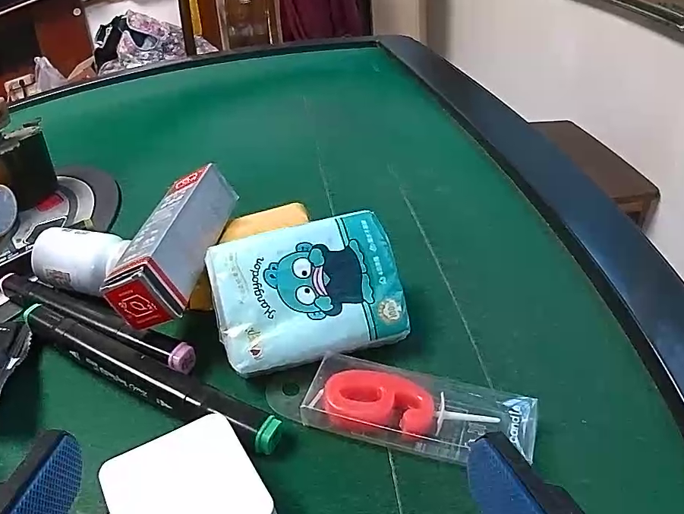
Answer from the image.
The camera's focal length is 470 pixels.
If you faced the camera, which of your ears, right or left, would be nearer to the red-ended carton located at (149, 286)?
right
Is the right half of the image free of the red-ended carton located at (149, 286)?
yes
